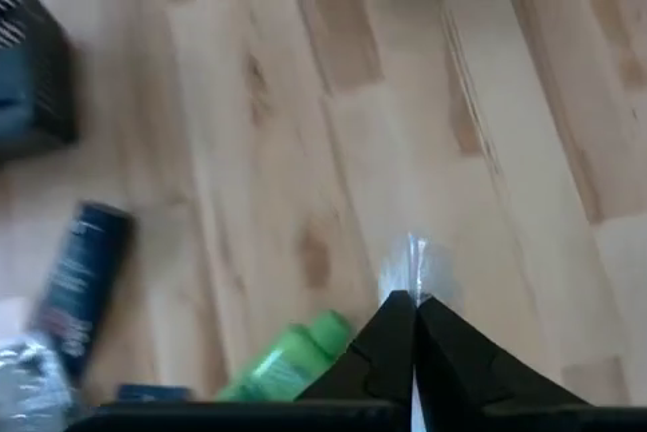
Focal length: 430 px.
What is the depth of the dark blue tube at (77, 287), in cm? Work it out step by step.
True size ≈ 9.2 cm
Endpoints: (56, 349), (107, 205)
Size in pixels = √((107 - 56)² + (349 - 205)²) = 153 px
Depth = focal length · true size / size in pixels = 430 · 9.2 / 153 = 25.9 cm
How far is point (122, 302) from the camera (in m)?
0.27
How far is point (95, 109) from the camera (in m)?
0.30
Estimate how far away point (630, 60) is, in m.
0.25
